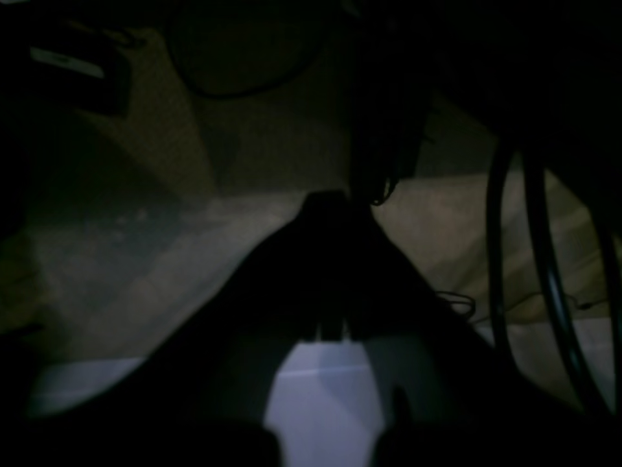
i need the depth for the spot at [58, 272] approximately 90.7 cm
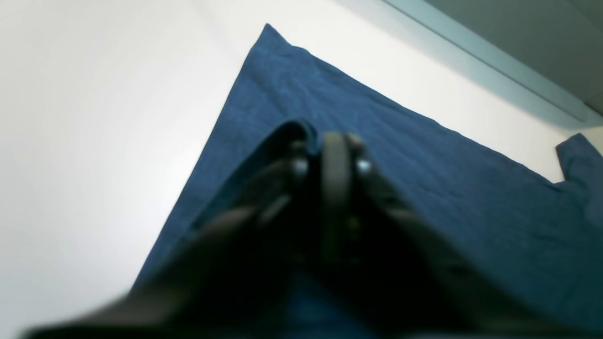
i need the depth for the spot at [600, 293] approximately 34.3 cm
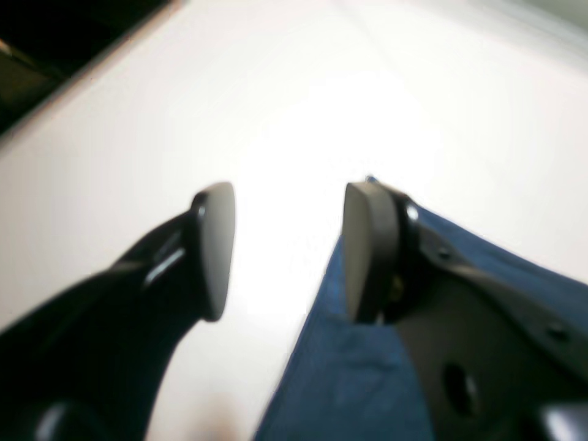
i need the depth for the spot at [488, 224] approximately 31.0 cm
